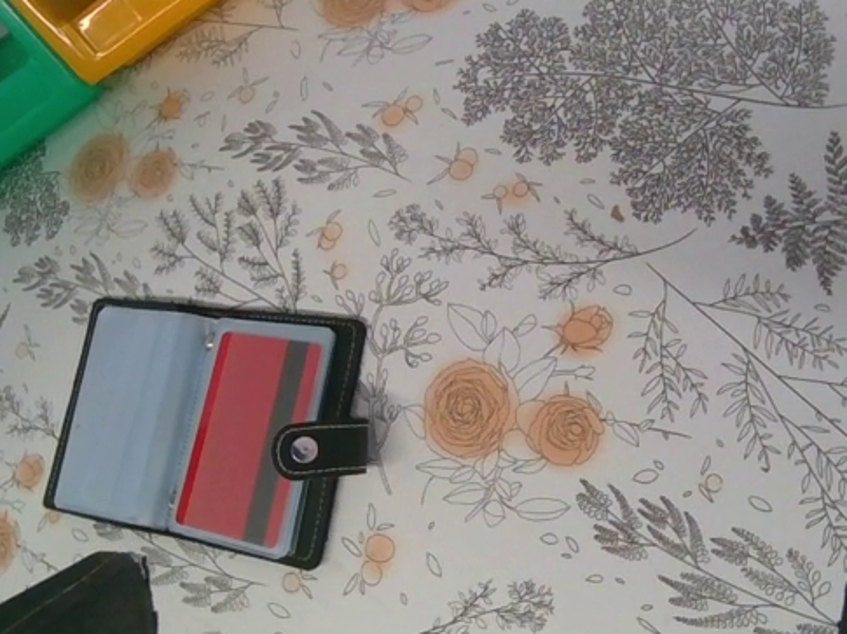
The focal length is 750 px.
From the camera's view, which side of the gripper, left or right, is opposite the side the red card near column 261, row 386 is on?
Right
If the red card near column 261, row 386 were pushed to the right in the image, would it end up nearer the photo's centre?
Yes
